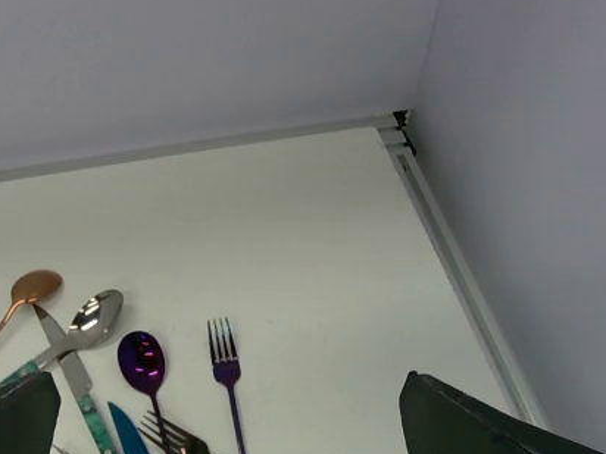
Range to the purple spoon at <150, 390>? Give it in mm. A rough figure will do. 495
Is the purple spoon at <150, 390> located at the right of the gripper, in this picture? No.
